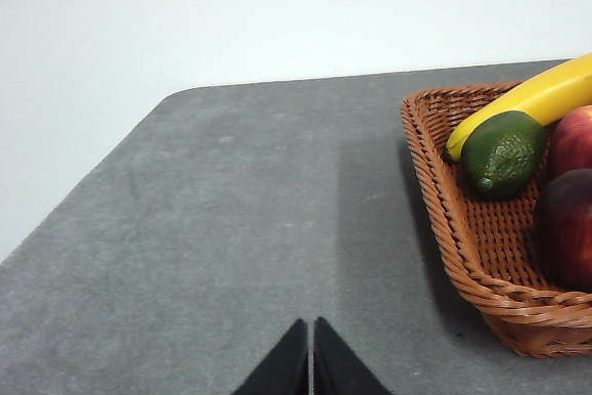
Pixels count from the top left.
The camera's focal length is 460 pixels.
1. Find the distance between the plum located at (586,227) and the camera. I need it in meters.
0.246 m
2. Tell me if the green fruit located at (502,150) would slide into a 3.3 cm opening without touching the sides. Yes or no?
no
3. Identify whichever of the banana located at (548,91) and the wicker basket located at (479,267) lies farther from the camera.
the banana
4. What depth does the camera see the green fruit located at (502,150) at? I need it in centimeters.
33.1 cm
